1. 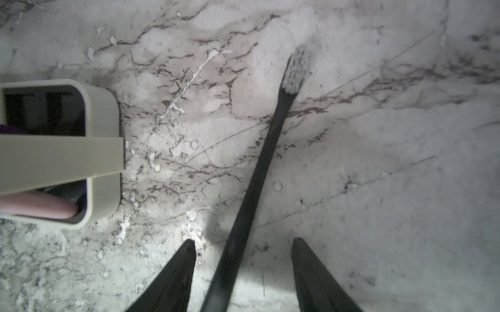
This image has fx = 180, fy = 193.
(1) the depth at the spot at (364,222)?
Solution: Around 9.0 centimetres
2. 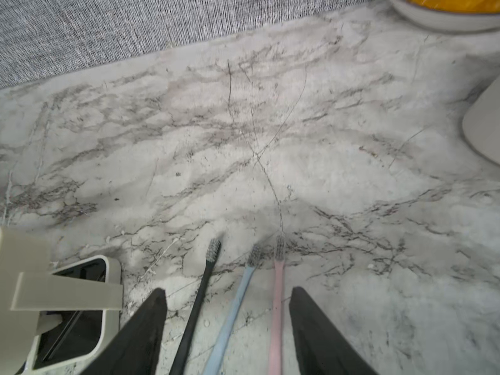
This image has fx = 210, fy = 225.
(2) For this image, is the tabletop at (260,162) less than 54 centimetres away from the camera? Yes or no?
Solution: Yes
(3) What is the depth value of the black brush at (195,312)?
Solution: Around 18.6 centimetres
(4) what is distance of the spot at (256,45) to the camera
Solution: Around 38.3 centimetres
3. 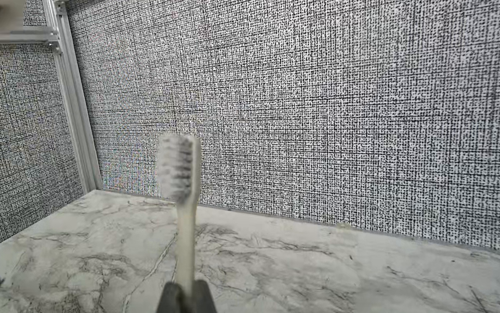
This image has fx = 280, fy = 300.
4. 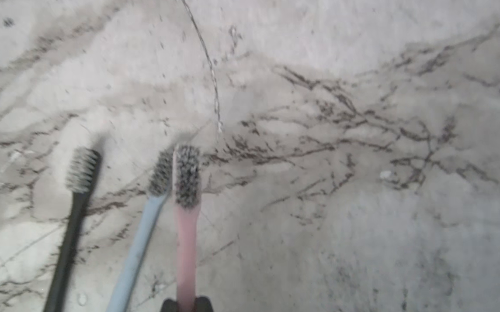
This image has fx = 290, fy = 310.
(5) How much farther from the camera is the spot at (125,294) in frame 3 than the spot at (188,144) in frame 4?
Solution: 21.7 centimetres
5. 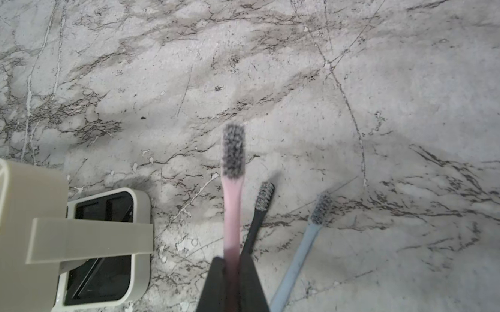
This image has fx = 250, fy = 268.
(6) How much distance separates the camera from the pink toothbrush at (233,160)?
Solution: Around 9.1 centimetres
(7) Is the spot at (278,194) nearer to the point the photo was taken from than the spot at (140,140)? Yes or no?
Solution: Yes
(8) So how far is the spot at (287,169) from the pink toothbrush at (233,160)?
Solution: Around 11.5 centimetres
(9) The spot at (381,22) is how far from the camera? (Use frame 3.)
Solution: Around 41.8 centimetres
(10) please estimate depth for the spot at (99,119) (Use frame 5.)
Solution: Around 27.7 centimetres
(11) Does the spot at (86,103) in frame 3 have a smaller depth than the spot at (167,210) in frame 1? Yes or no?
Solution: No
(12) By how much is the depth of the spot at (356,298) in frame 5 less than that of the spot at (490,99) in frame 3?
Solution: 24.3 centimetres
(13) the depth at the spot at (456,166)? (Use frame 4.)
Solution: Around 14.7 centimetres
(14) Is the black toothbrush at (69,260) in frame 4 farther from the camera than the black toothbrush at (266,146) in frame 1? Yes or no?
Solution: Yes
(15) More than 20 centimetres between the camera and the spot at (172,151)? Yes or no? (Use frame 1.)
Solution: No
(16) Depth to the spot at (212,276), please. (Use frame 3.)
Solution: Around 39.5 centimetres
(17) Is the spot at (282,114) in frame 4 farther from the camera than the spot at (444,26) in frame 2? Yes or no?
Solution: No
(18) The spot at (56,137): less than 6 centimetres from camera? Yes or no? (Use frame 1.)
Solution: No
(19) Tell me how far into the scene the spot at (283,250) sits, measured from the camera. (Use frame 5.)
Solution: Around 18.6 centimetres
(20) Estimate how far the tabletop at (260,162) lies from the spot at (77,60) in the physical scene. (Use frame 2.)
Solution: Around 49.7 centimetres
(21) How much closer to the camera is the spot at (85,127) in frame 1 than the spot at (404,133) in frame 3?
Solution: 35.0 centimetres
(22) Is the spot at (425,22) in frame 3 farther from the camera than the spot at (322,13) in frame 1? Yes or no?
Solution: Yes
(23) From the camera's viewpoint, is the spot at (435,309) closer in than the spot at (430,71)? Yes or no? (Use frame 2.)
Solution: Yes
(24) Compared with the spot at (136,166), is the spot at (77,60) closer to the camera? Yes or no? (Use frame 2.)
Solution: No
